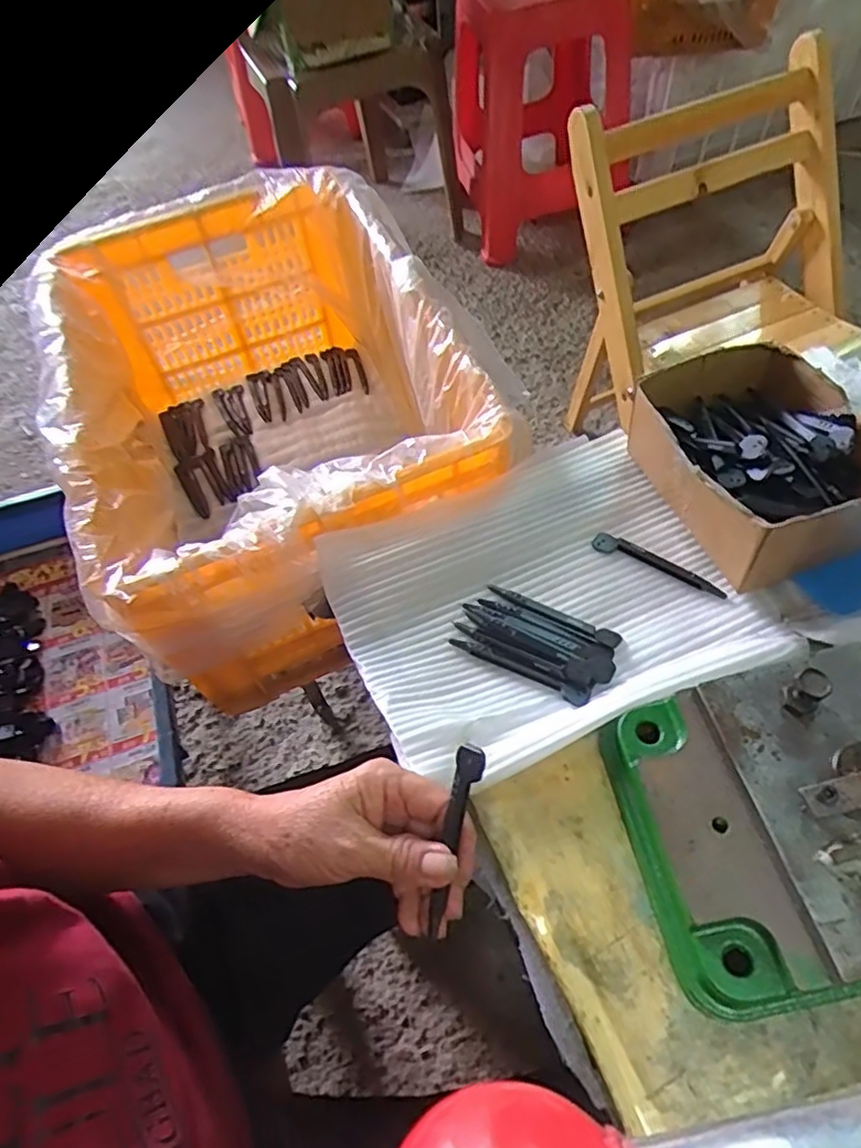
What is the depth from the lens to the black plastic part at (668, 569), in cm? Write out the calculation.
Edge pixels: (591, 541), (726, 593)
Real size across the line of sight: about 10.4 cm
Size in pixels = sqrt((726 - 591)^2 + (593 - 541)^2) = 145 px
Focal length: about 670 px
Distance = focal length * real size / size in pixels = 670 * 10.4 / 145 = 48.1 cm
